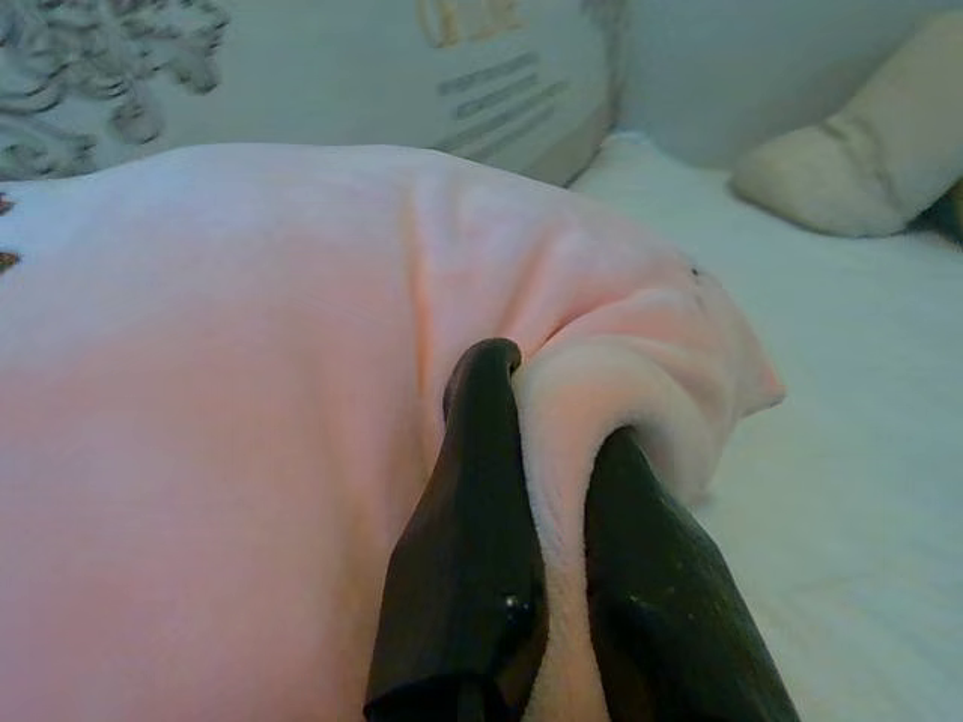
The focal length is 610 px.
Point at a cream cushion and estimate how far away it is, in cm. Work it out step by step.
Location: (856, 142)
Edge pixels: (848, 101), (926, 208)
Span in pixels = √((926 - 848)² + (208 - 101)²) = 132 px
Real span ≈ 17.6 cm
Depth = focal length × real span / span in pixels = 610 × 17.6 / 132 = 81.3 cm
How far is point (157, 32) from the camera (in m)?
0.297
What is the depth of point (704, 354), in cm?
12.4
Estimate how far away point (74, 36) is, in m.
0.266
